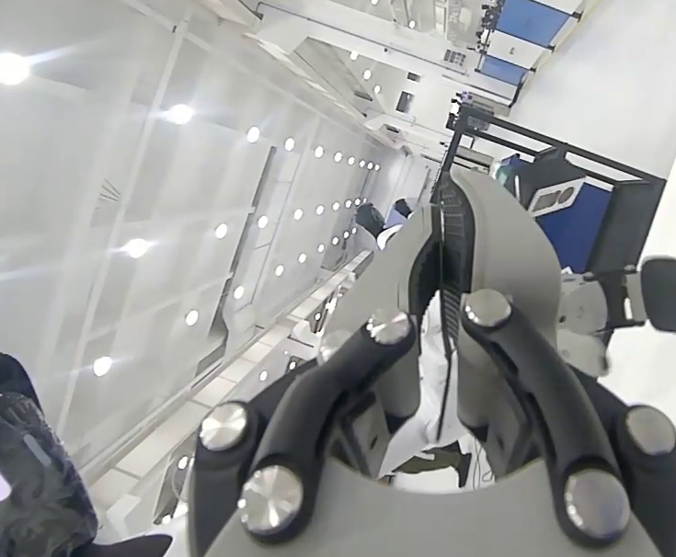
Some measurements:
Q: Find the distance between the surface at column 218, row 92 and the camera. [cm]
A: ~478 cm.
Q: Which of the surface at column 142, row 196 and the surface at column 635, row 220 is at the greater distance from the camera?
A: The surface at column 142, row 196.
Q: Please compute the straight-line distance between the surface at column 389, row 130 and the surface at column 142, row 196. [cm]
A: ~341 cm.
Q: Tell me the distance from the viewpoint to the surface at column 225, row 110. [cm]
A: ~502 cm.
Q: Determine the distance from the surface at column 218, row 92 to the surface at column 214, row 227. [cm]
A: ~168 cm.
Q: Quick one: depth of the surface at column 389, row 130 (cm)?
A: ~623 cm.
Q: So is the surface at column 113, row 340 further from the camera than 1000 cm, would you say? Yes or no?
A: No.
